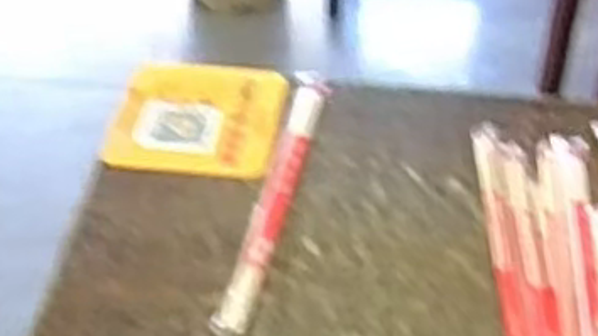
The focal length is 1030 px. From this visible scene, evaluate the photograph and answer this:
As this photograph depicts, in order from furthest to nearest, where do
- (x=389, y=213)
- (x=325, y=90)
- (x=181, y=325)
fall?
(x=325, y=90), (x=389, y=213), (x=181, y=325)

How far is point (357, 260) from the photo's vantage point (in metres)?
0.573

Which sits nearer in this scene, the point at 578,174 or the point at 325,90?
the point at 578,174

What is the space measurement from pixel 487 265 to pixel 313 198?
11.2 cm

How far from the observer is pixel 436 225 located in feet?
1.940

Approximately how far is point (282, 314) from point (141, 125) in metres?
0.180

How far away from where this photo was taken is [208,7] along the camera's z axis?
2.129 m

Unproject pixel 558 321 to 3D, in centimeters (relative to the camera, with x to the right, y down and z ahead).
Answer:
(13.5, 8.0, 52.7)

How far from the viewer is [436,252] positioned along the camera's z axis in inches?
22.67

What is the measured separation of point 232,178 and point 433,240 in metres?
0.128

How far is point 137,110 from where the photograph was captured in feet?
2.206

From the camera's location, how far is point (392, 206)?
23.84 inches

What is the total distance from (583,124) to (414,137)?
108 millimetres

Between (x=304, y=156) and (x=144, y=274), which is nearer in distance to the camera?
(x=144, y=274)

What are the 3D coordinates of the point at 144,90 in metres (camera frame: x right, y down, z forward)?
(-0.101, -0.051, 0.689)

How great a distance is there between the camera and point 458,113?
661 mm

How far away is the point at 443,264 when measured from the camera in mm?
569

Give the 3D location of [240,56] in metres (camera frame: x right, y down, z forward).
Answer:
(-0.120, -0.231, 2.154)

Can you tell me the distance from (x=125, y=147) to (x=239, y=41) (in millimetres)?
1538

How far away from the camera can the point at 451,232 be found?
587 mm

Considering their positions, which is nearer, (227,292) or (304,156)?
(227,292)

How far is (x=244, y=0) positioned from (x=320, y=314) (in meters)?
1.650

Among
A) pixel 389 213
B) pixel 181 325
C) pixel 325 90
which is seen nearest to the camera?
pixel 181 325
